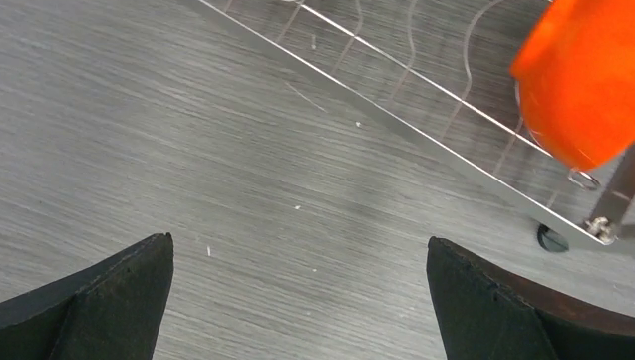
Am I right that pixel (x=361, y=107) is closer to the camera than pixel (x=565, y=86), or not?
no
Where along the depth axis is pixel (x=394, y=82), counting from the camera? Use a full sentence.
The depth of pixel (x=394, y=82) is 31.1 centimetres.
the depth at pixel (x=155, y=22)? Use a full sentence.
The depth at pixel (x=155, y=22) is 31.4 centimetres.
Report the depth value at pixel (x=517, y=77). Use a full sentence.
Along the camera's viewing axis, pixel (x=517, y=77) is 23.5 centimetres out.
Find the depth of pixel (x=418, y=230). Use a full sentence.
As far as I can tell, pixel (x=418, y=230) is 30.3 centimetres from the camera.
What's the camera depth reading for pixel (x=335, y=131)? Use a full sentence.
Along the camera's viewing axis, pixel (x=335, y=131) is 30.8 centimetres out.
